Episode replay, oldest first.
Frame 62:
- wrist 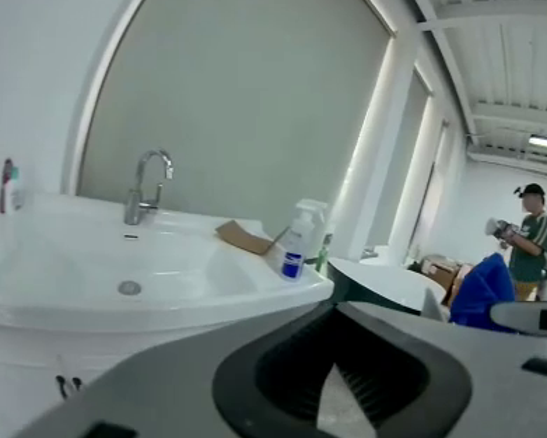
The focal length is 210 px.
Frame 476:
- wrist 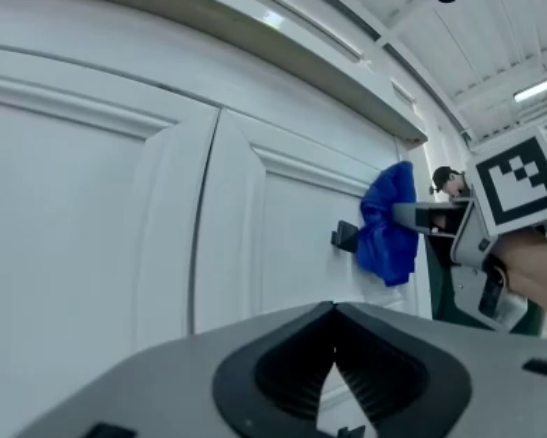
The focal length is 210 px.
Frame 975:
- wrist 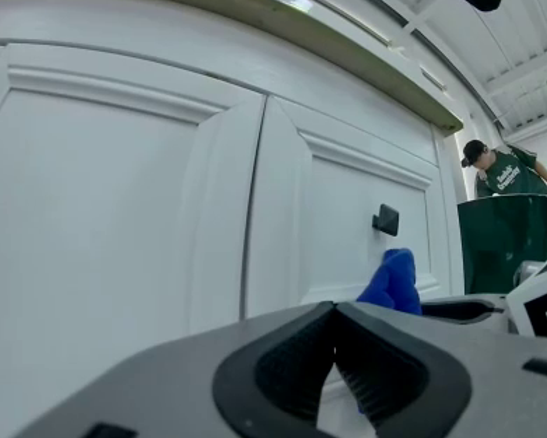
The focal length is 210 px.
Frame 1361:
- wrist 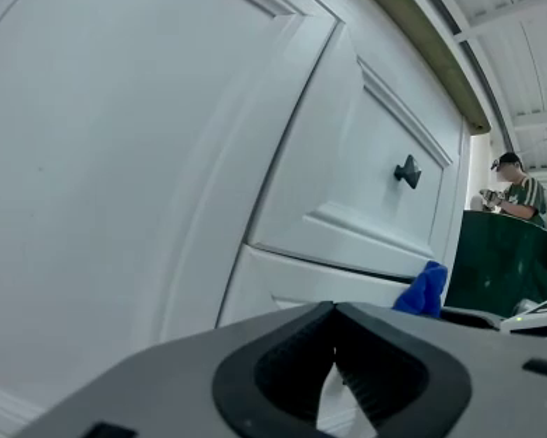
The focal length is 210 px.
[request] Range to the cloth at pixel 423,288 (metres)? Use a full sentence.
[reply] The distance between the lens and the cloth at pixel 423,288 is 0.192 m.
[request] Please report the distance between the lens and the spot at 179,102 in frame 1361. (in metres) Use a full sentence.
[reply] The z-distance from the camera to the spot at 179,102 in frame 1361 is 0.123 m.
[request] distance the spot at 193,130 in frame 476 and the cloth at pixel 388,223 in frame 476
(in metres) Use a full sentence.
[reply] The spot at 193,130 in frame 476 and the cloth at pixel 388,223 in frame 476 are 0.223 m apart.
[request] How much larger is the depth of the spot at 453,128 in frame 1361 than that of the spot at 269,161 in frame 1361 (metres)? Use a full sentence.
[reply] Along the optical axis, the spot at 453,128 in frame 1361 lies beyond the spot at 269,161 in frame 1361 by 0.106 m.
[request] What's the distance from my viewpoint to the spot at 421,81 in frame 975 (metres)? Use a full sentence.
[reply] In camera coordinates, the spot at 421,81 in frame 975 has a depth of 0.235 m.
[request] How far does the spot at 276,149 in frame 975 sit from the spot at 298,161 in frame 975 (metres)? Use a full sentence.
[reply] The vector from the spot at 298,161 in frame 975 to the spot at 276,149 in frame 975 has a length of 0.023 m.
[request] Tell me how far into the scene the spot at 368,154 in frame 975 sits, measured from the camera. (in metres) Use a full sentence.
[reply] The depth at the spot at 368,154 in frame 975 is 0.213 m.
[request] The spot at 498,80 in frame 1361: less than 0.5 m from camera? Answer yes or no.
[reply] No
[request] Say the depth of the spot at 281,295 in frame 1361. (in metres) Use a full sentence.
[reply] The camera's distance to the spot at 281,295 in frame 1361 comes out to 0.152 m.
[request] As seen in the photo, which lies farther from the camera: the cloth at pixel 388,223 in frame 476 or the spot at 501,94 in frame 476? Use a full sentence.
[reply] Of the cloth at pixel 388,223 in frame 476 and the spot at 501,94 in frame 476, the more remote from the camera is the spot at 501,94 in frame 476.
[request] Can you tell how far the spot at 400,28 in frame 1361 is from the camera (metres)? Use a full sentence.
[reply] The spot at 400,28 in frame 1361 sits 0.186 m from the camera.
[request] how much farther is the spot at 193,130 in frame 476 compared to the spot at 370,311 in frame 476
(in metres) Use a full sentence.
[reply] Taking the spot at 370,311 in frame 476 as the reference, the spot at 193,130 in frame 476 is farther away by 0.080 m.
